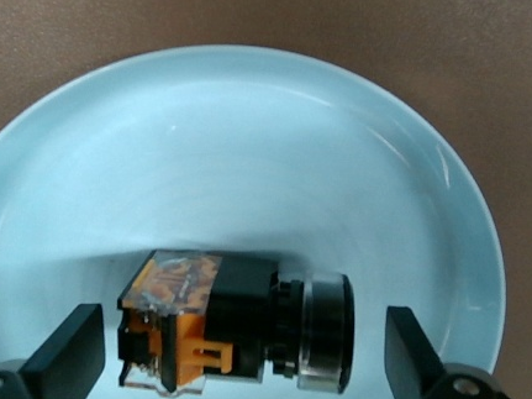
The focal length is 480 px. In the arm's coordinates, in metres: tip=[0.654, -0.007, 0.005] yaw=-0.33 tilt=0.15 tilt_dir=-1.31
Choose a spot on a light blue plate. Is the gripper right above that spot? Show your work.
Light blue plate: at (222, 134)
Spot straight below the gripper: (244, 332)
Offset right in the picture ~ -0.003 m
Offset up in the picture ~ 0.069 m
Picture right, in the arm's axes = (cos(yaw), sin(yaw)) = (cos(-0.33), sin(-0.33)) = (0.946, -0.324)
Picture up, in the arm's axes = (-sin(yaw), cos(yaw)) = (0.324, 0.946)
Move = offset right * picture right + offset up * picture up = -0.003 * (0.946, -0.324) + 0.069 * (0.324, 0.946) = (0.020, 0.066) m
Target = tip + move = (0.654, -0.007) + (0.020, 0.066) = (0.674, 0.059) m
Distance to move = sqrt(0.020**2 + 0.066**2) = 0.069 m
Lined up (within 0.02 m)? 0.069 >= 0.02, so no
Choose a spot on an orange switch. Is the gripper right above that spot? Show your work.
Orange switch: at (232, 325)
Spot straight below the gripper: (244, 332)
Offset right in the picture ~ -0.002 m
Offset up in the picture ~ 0.019 m
Picture right, in the arm's axes = (cos(yaw), sin(yaw)) = (cos(-0.33), sin(-0.33)) = (0.946, -0.324)
Picture up, in the arm's axes = (-sin(yaw), cos(yaw)) = (0.324, 0.946)
Move = offset right * picture right + offset up * picture up = -0.002 * (0.946, -0.324) + 0.019 * (0.324, 0.946) = (0.004, 0.019) m
Target = tip + move = (0.654, -0.007) + (0.004, 0.019) = (0.658, 0.012) m
Distance to move = sqrt(0.004**2 + 0.019**2) = 0.019 m
Lined up (within 0.02 m)? 0.019 < 0.02, so yes
